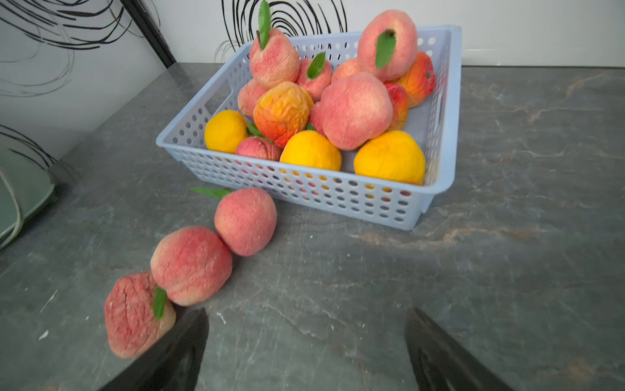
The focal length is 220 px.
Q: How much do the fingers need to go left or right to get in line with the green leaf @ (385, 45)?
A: right by 3.2 inches
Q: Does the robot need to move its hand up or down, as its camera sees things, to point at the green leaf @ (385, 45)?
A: up
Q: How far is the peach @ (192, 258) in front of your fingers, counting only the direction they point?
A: 3.7 inches
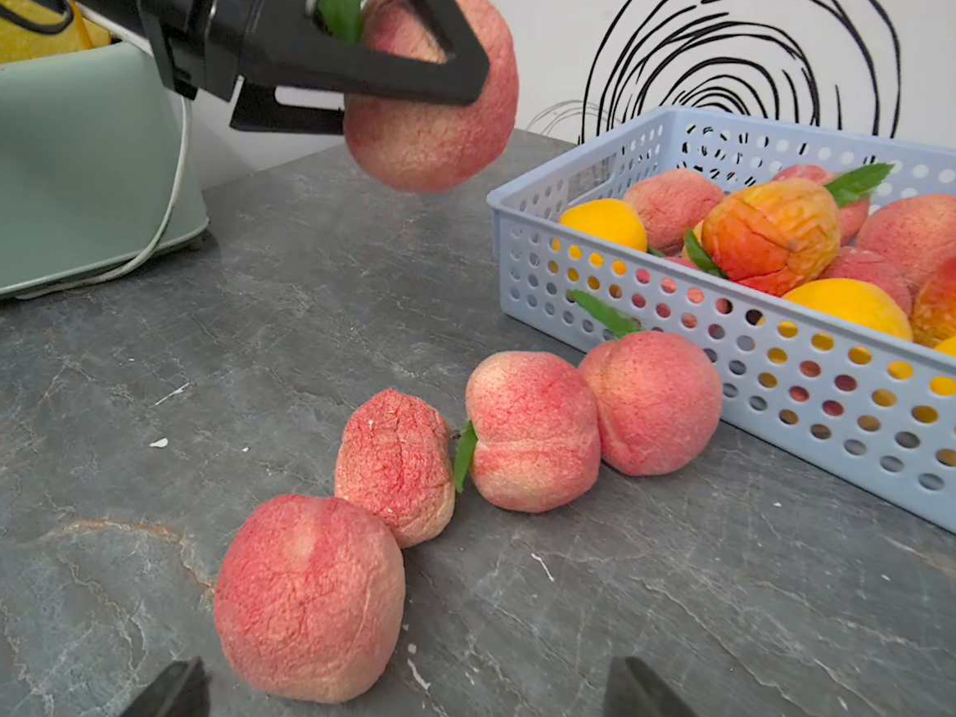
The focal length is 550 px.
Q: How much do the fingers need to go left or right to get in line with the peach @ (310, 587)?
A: left by 1.3 inches
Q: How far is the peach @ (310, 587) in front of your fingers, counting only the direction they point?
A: 3.0 inches
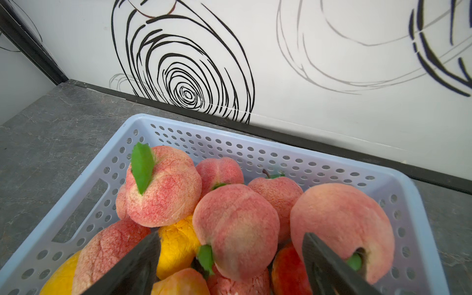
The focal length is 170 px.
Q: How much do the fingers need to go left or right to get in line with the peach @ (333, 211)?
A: right by 2.7 inches
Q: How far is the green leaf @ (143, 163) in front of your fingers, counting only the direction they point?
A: 1.7 inches
